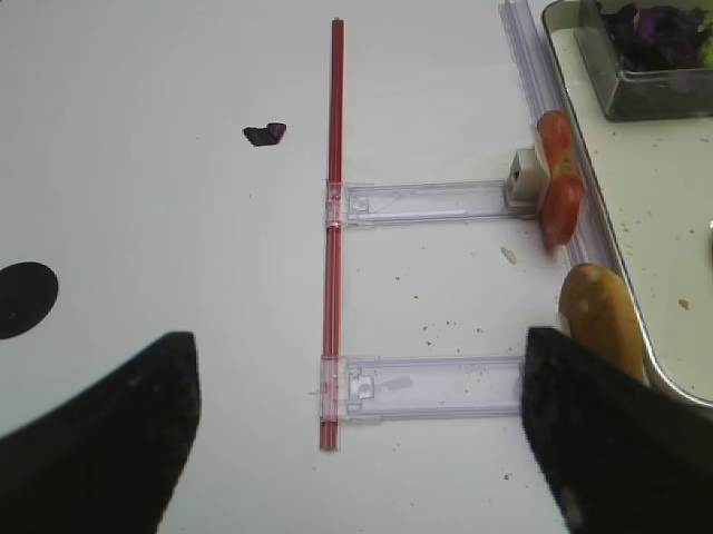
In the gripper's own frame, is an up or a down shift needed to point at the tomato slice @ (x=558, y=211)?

Move the gripper down.

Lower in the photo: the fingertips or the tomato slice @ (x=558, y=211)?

In the photo, the fingertips appear lower than the tomato slice @ (x=558, y=211).

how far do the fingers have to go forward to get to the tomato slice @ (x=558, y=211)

Looks like 0.223 m.

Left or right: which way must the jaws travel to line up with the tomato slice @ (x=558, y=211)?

Right, no doubt.

